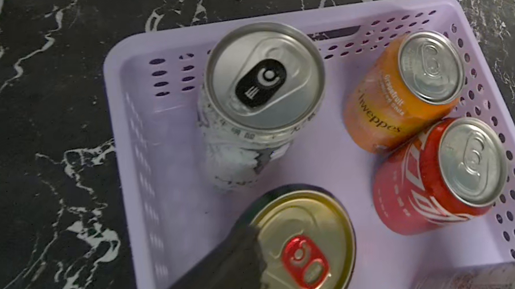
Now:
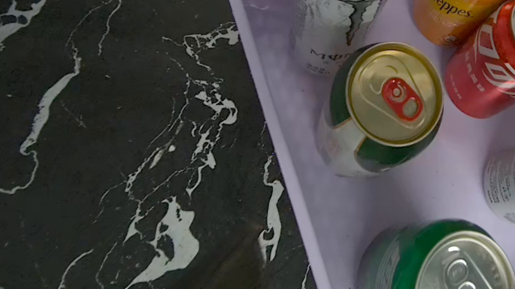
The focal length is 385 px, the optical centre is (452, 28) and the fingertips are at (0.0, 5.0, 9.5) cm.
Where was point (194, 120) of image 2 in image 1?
[60, 261]
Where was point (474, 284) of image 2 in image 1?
out of view
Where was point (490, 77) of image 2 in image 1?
[416, 205]
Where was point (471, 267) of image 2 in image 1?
out of view
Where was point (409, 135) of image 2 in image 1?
out of view
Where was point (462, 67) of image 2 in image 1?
[389, 186]
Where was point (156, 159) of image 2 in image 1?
out of view
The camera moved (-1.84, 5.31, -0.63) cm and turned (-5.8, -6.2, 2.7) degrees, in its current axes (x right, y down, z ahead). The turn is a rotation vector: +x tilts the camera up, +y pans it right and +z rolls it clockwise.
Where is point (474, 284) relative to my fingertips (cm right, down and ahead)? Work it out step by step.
Match in image 1: out of view, so can't triangulate
Estimated depth ≈ 18.8 cm
Right of the camera ≈ 1.1 cm
Down from the camera ≈ 11.8 cm
From the fingertips = (right, down, depth) - fingertips = (1.1, 11.8, 18.8) - (0.0, 5.0, 9.5) = (1.1, 6.8, 9.3) cm
Would the fingertips close on that exact spot? no
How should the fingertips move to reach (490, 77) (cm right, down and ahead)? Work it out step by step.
Match in image 1: (416, 205)
Lens distortion: small, but non-square pixels can throw off triangulation
Estimated depth ≈ 28.2 cm
Right of the camera ≈ 2.8 cm
Down from the camera ≈ 3.4 cm
From the fingertips = (right, down, depth) - fingertips = (2.8, 3.4, 28.2) - (0.0, 5.0, 9.5) = (2.8, -1.6, 18.7) cm
Would the fingertips close on that exact spot? no
